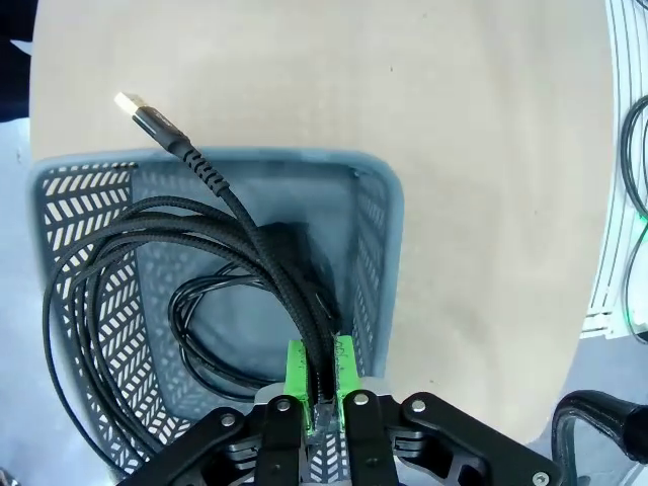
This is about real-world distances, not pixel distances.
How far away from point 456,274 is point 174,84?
0.296m

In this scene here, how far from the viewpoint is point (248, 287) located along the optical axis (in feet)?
1.041

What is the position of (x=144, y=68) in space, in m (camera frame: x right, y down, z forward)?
(-0.160, -0.166, 0.255)

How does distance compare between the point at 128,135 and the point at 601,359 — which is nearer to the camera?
the point at 128,135

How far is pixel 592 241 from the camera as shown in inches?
12.21

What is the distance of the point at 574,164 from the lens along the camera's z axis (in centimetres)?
28.4

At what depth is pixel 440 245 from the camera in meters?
0.308

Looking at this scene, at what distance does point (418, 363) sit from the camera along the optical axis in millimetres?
348

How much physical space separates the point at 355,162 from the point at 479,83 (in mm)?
182

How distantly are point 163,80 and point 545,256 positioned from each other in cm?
38.3

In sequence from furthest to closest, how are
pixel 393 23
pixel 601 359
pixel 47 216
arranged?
pixel 601 359 > pixel 393 23 > pixel 47 216

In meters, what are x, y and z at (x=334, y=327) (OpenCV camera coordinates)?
(0.003, 0.059, 0.323)

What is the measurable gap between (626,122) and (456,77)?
0.377 m

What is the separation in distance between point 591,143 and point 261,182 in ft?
1.025

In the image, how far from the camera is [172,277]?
12.38 inches

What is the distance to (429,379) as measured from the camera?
1.164ft

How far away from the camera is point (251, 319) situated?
32.8cm

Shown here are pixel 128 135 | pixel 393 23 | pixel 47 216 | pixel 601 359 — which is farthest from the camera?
pixel 601 359

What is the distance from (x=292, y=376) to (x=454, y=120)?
9.68 inches

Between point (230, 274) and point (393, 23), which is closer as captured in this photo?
point (393, 23)

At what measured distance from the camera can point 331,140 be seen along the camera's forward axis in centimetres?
27.9

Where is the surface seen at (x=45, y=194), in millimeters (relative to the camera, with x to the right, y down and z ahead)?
(-181, -42, 178)

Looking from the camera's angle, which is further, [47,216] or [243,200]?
[243,200]
